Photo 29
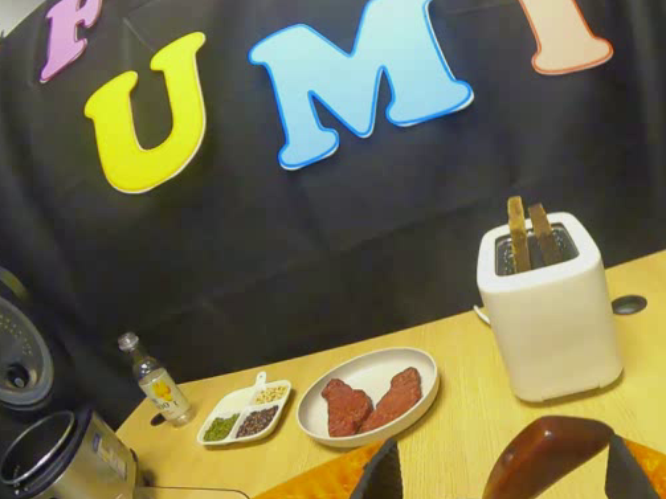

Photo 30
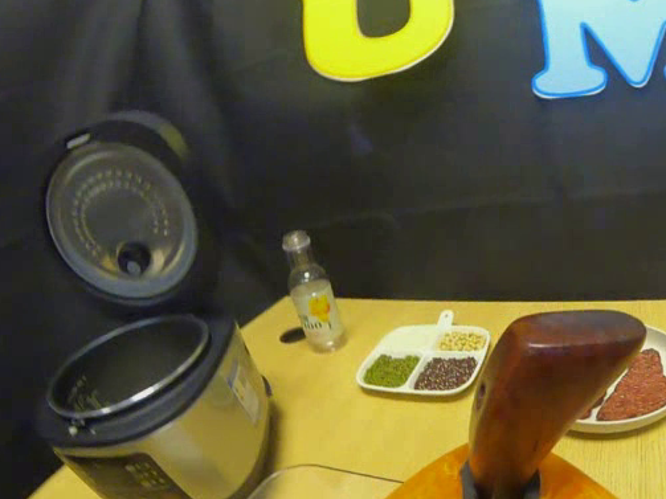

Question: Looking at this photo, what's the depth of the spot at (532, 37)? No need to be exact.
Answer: It's 55 centimetres away.

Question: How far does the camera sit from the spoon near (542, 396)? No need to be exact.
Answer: Approximately 7 centimetres.

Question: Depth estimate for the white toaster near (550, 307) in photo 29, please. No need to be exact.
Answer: 33 centimetres.

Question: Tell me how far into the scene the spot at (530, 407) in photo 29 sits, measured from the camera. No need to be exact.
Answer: Close to 38 centimetres.

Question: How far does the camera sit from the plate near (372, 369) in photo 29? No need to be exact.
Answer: The depth is 60 centimetres.

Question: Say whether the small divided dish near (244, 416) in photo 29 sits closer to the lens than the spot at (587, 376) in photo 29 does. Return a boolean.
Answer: False

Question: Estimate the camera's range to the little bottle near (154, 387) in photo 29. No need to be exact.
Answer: About 70 centimetres from the camera.

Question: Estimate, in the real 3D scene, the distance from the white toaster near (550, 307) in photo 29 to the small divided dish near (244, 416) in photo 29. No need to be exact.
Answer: It comes to 52 centimetres.

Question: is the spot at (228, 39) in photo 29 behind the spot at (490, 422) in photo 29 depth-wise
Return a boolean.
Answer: True

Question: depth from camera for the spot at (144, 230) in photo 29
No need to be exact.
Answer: Its depth is about 88 centimetres.

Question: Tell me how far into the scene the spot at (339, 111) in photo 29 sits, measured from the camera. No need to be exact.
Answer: Estimated at 74 centimetres.

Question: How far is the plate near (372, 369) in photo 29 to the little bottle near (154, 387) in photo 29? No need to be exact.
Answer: 42 centimetres or so.

